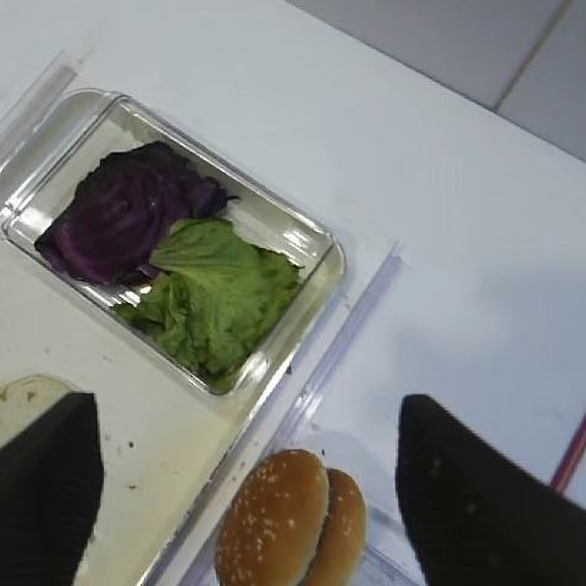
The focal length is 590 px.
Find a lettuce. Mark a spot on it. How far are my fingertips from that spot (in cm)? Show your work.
Where the fingertips would meet: pixel (249, 439), depth ≈ 11.9 cm
Lettuce: pixel (217, 293), depth ≈ 40.2 cm
Forward = object depth − fingertip depth = 40.2 − 11.9 = 28.3 cm
Right of the fingertips ≈ -2.1 cm
Down from the fingertips ≈ -2.0 cm
Straight-line distance = √(forward² + right² + down²) = √(28.3² + (-2.1)² + (-2.0)²) = 28.4 cm
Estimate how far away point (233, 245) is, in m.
0.422
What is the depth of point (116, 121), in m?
0.483
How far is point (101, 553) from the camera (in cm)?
38.8
